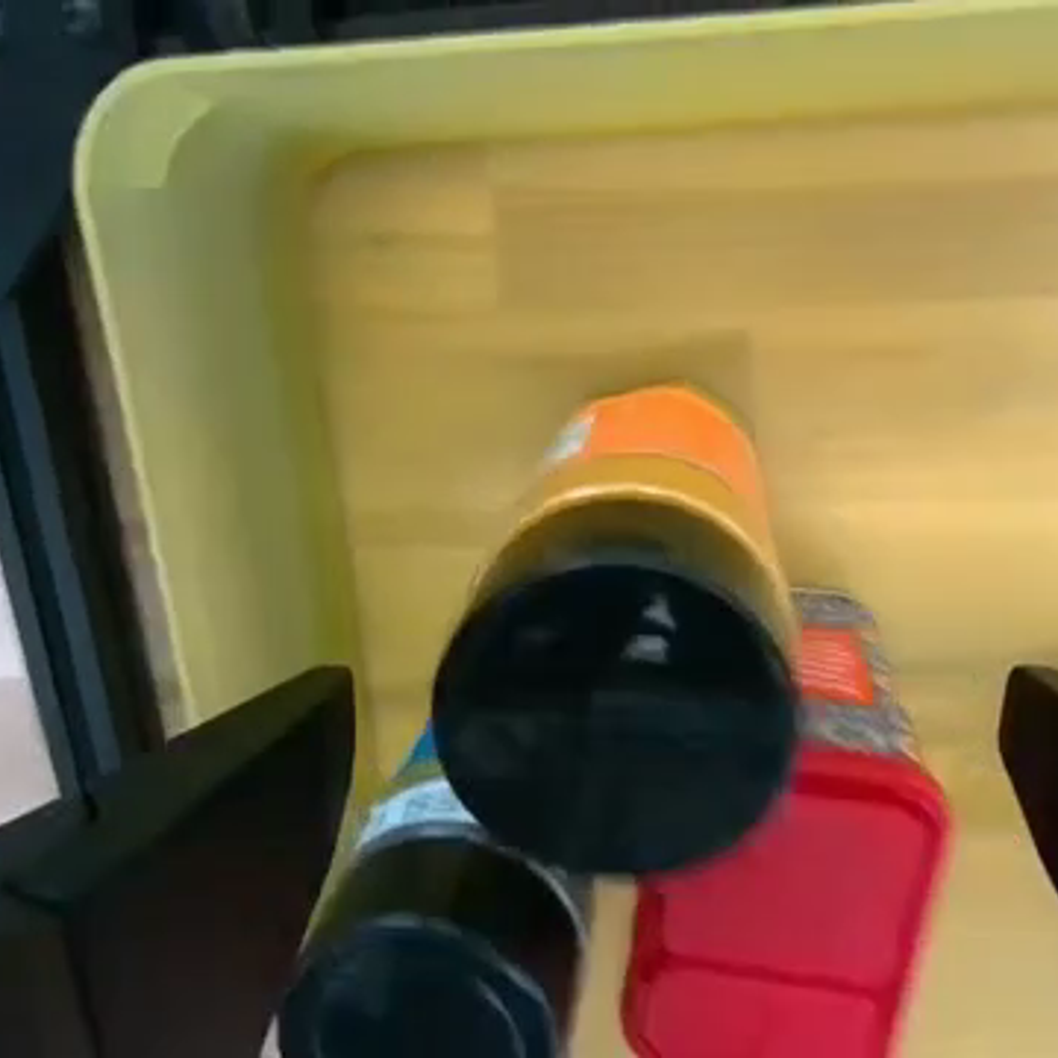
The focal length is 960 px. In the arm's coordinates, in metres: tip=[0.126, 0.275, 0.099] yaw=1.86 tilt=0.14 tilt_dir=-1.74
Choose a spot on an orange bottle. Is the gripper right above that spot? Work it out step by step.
Orange bottle: pixel (621, 630)
Spot straight below the gripper: (686, 704)
Error right in the picture ≈ -0.008 m
Error up in the picture ≈ 0.009 m
Picture right, in the arm's axes = (cos(yaw), sin(yaw)) = (cos(1.86), sin(1.86)) = (-0.285, 0.958)
Picture up, in the arm's axes = (-sin(yaw), cos(yaw)) = (-0.958, -0.285)
Move = error right · picture right + error up · picture up = -0.008 · (-0.285, 0.958) + 0.009 · (-0.958, -0.285) = (-0.006, -0.010) m
New position = tip + move = (0.126, 0.275) + (-0.006, -0.010) = (0.120, 0.265) m
Distance to move = √((-0.006)² + (-0.010)²) = 0.012 m
Lined up (within 0.02 m)? 0.012 < 0.02, so yes
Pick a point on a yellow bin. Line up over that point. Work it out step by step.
Yellow bin: pixel (213, 386)
Spot straight below the gripper: (686, 704)
Error right in the picture ≈ -0.091 m
Error up in the picture ≈ 0.026 m
Picture right, in the arm's axes = (cos(yaw), sin(yaw)) = (cos(1.86), sin(1.86)) = (-0.285, 0.958)
Picture up, in the arm's axes = (-sin(yaw), cos(yaw)) = (-0.958, -0.285)
Move = error right · picture right + error up · picture up = -0.091 · (-0.285, 0.958) + 0.026 · (-0.958, -0.285) = (0.001, -0.095) m
New position = tip + move = (0.126, 0.275) + (0.001, -0.095) = (0.127, 0.180) m
Distance to move = √(0.001² + (-0.095)²) = 0.095 m
Lined up before moving (within 0.02 m)? 0.095 ≥ 0.02, so no
